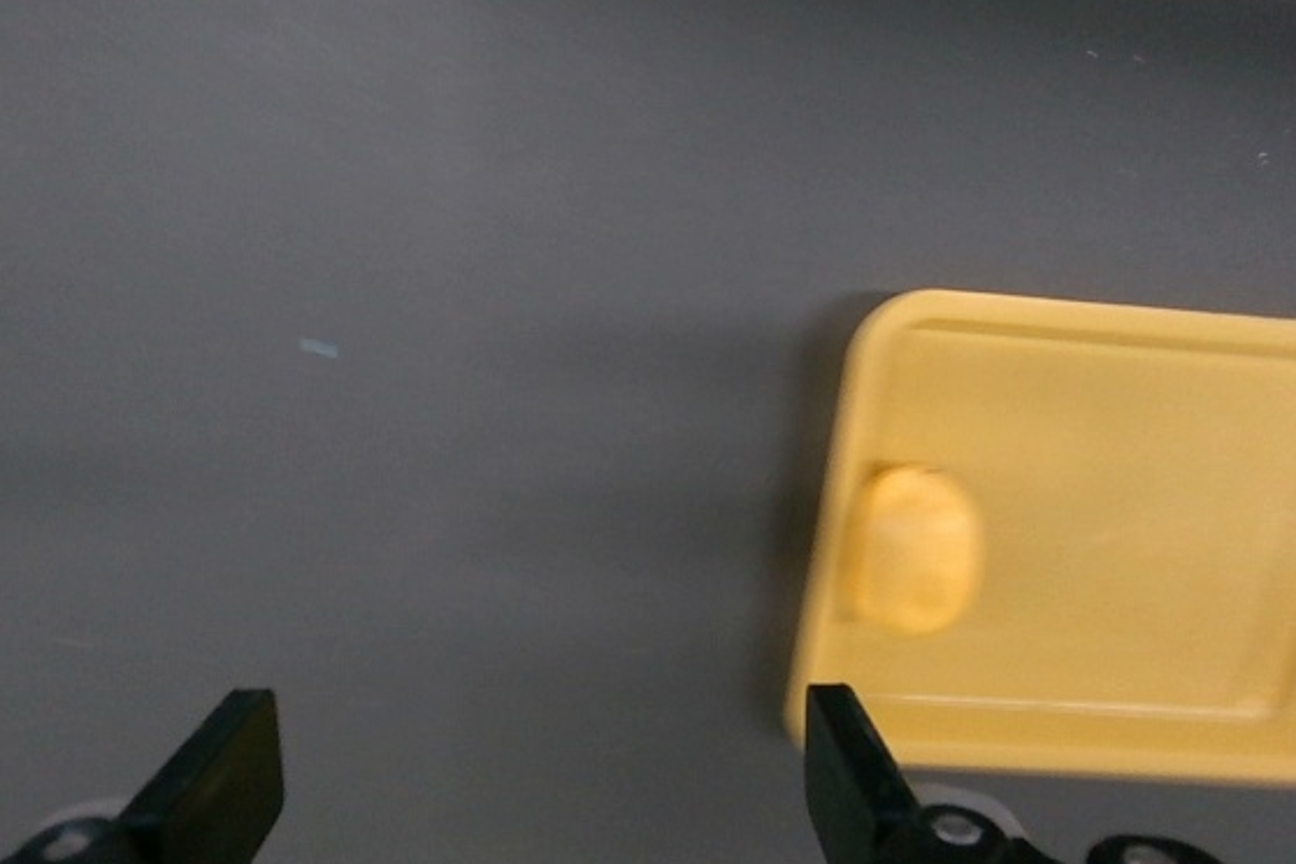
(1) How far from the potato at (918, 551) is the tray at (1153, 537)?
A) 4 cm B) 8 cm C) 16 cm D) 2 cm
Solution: C) 16 cm
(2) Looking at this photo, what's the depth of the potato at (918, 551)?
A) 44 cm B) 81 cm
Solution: A) 44 cm
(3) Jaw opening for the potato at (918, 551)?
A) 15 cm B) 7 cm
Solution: B) 7 cm
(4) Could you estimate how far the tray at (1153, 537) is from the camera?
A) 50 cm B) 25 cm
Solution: A) 50 cm
